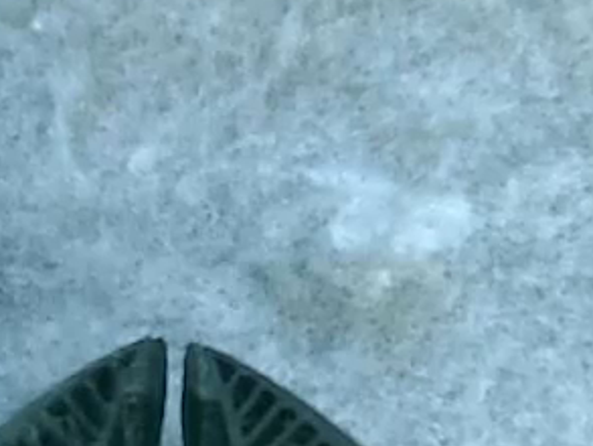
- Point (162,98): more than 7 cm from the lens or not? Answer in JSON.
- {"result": true}
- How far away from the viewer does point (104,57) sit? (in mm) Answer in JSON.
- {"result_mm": 143}
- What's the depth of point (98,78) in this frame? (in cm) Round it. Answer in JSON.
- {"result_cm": 14}
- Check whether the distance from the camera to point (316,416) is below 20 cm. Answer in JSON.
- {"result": true}
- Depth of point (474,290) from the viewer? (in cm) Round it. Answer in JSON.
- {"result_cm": 14}
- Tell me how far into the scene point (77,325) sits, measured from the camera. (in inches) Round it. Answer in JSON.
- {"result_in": 5}
